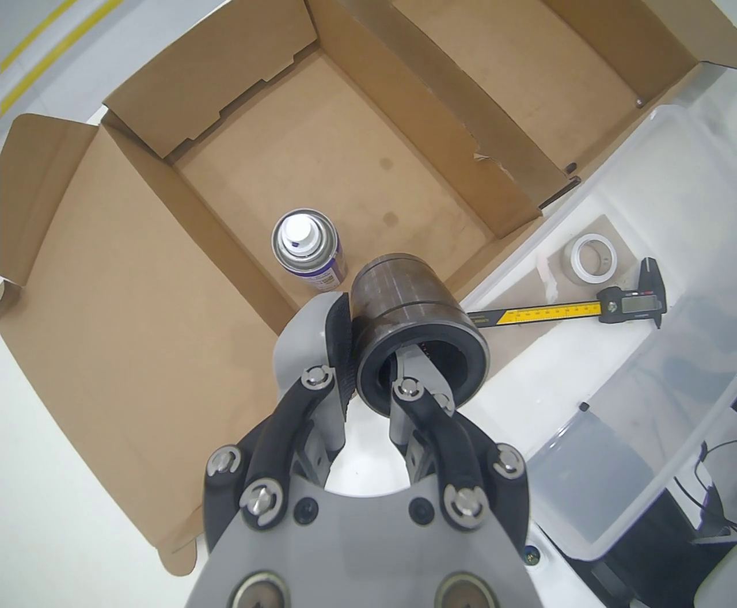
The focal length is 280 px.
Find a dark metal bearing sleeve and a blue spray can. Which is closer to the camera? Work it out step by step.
Dark metal bearing sleeve: pixel (411, 322), depth ≈ 10.9 cm
Blue spray can: pixel (308, 244), depth ≈ 16.8 cm
Comparison: 10.9 < 16.8
Answer: dark metal bearing sleeve
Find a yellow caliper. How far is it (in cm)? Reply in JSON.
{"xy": [582, 311], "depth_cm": 26.1}
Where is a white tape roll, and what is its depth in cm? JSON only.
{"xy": [593, 258], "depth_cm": 27.0}
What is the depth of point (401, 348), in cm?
11.6
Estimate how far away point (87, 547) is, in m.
0.27
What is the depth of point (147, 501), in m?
0.26
